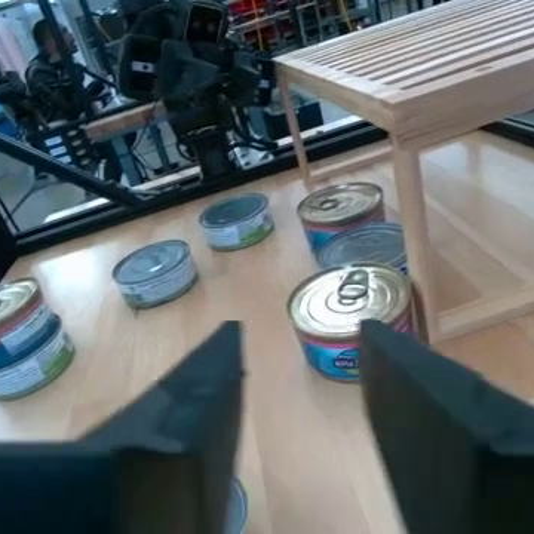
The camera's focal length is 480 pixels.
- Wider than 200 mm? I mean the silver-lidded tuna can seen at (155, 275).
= Nope
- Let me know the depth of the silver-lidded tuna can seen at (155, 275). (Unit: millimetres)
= 469
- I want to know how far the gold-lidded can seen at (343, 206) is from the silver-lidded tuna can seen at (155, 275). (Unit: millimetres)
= 193
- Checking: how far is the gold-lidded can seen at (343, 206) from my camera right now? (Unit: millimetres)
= 449
